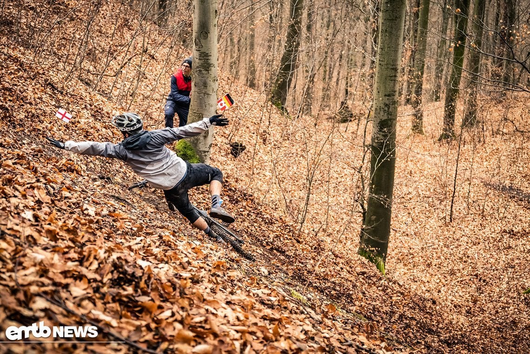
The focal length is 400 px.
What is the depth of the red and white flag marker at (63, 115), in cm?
602.3
